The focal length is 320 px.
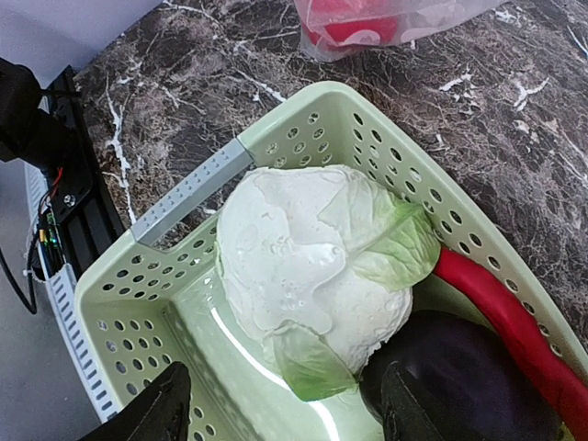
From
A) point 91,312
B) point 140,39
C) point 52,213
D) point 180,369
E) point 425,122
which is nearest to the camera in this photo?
point 180,369

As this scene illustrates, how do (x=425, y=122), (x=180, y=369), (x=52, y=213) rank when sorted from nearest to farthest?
(x=180, y=369) < (x=425, y=122) < (x=52, y=213)

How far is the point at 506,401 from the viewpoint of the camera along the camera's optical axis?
0.105m

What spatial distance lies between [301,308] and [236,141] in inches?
3.61

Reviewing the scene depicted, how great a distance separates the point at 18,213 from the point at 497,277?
1.677ft

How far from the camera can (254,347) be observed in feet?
0.682

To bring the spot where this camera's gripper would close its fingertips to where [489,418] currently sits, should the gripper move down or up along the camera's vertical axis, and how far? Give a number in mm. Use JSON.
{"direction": "down", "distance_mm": 40}

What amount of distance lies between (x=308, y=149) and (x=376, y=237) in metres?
0.082

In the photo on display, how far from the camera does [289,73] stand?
27.5cm

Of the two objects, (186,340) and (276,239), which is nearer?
(276,239)

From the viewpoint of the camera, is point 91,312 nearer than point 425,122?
Yes

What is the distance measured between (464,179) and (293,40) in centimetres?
21.4

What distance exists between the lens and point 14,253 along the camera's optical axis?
306 mm

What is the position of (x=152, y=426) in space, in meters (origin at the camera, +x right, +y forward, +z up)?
(-0.034, 0.063, -0.052)

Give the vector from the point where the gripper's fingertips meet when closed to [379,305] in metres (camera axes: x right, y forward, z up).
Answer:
(0.041, 0.036, 0.015)

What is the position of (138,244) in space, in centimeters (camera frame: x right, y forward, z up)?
(-8.3, 16.5, -1.3)

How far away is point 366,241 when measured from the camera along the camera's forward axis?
0.129m

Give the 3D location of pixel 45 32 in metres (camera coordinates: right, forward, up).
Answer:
(-0.384, 0.338, 0.302)

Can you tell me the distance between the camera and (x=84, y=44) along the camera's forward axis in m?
0.398

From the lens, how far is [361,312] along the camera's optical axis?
13.2 centimetres

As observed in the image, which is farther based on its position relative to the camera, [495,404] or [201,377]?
[201,377]

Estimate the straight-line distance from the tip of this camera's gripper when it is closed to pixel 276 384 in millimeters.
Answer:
120

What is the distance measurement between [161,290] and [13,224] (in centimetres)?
30.9

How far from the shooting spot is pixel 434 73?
0.241 m

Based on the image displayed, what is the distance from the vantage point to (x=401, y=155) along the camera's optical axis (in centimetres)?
14.8

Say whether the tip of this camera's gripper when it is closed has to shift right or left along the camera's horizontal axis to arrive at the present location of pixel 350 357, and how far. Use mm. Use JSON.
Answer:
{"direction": "right", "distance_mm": 30}

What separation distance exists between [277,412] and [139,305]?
0.126m
